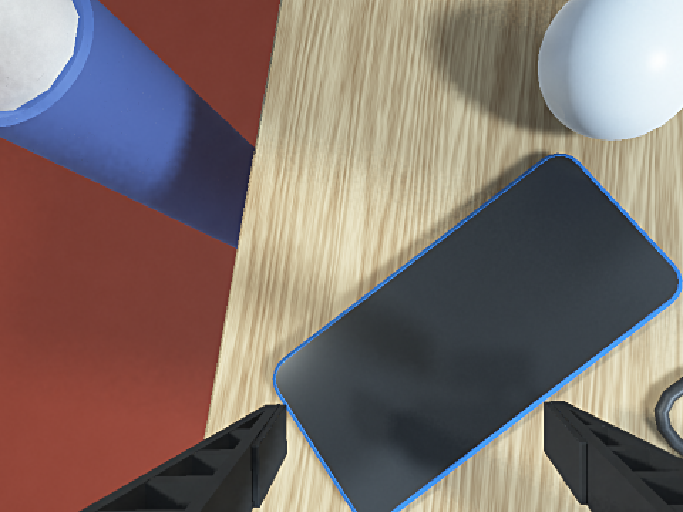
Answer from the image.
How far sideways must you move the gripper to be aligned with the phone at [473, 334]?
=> Right 25 millimetres.
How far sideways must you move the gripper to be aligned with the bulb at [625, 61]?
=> Right 70 millimetres.
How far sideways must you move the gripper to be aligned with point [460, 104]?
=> Right 23 millimetres.
